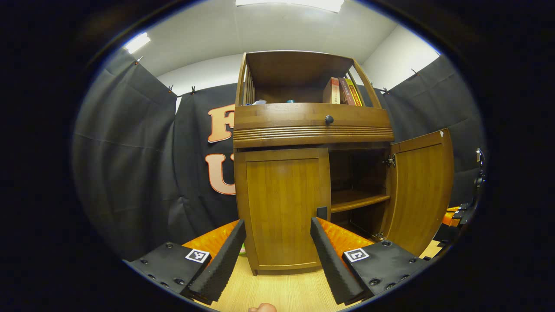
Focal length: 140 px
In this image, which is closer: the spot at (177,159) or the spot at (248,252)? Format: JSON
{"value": "spot at (248,252)"}
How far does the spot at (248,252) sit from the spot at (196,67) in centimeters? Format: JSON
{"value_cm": 246.5}
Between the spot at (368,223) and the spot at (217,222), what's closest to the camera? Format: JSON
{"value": "spot at (368,223)"}
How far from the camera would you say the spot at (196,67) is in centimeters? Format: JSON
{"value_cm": 139.8}
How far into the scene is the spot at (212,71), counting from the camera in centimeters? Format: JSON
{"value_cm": 122.3}
